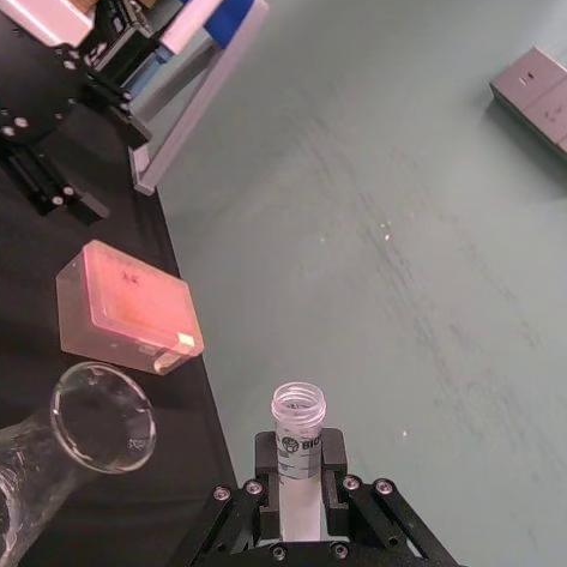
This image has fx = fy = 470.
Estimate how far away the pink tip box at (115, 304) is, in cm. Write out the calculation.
Real size ≈ 12.5 cm
Endpoints: (57, 290), (197, 325)
Apparent size = sqrt((197 - 57)^2 + (325 - 290)^2) = 144 px
Depth = focal length * real size / apparent size = 470 * 12.5 / 144 = 40.8 cm
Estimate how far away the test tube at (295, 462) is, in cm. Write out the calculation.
Real size ≈ 1.3 cm
Endpoints: (278, 462), (320, 462)
Apparent size = 320 - 278 = 42 px
Depth = focal length * real size / apparent size = 470 * 1.3 / 42 = 14.5 cm
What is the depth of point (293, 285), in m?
0.911
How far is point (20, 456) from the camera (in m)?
0.178
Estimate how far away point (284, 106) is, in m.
1.078
